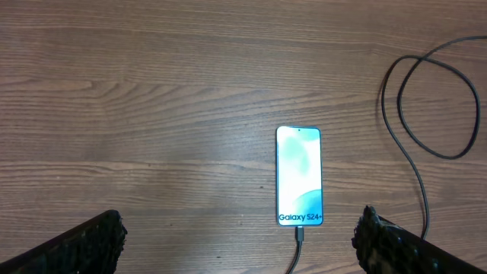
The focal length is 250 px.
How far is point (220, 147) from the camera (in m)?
0.397
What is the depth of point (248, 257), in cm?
38.0
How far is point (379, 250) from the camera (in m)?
0.083
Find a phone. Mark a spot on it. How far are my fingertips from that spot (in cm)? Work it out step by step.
Where the fingertips would meet: at (241, 224), depth ≈ 9.5 cm
Phone: at (298, 139), depth ≈ 41.0 cm
Ahead = object depth - fingertip depth = 41.0 - 9.5 = 31.5 cm
Right of the fingertips ≈ 9.1 cm
Down from the fingertips ≈ -3.0 cm
Distance = √(ahead² + right² + down²) = √(31.5² + 9.1² + (-3.0)²) = 32.9 cm
